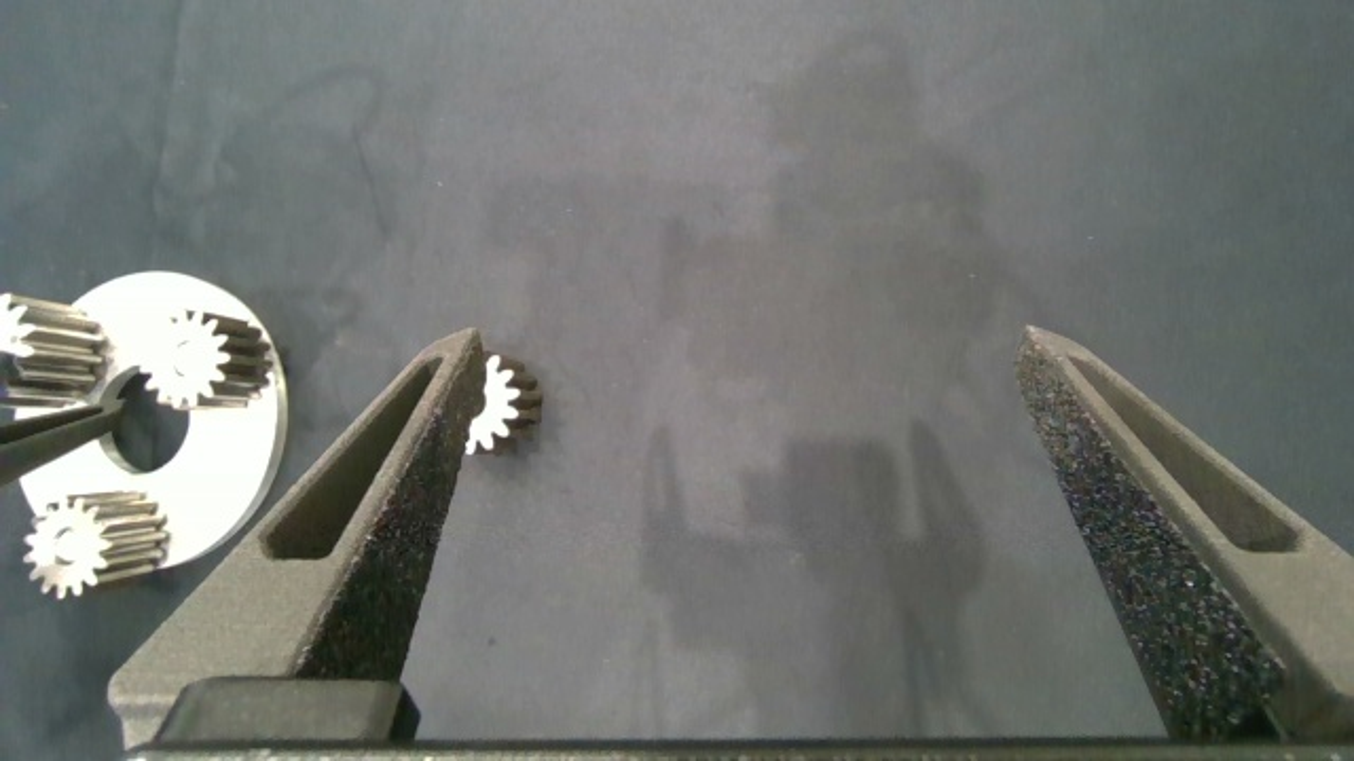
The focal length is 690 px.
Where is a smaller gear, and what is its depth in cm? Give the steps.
Pixel: (208, 368)
Edges: (200, 406), (218, 315)
Apparent size = √((218 - 200)² + (406 - 315)²) = 93 px
Actual size ≈ 3.9 cm
Depth = focal length · actual size / apparent size = 690 · 3.9 / 93 = 28.9 cm
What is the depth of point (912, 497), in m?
0.265
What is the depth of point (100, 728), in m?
0.311
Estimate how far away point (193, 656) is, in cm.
6.6
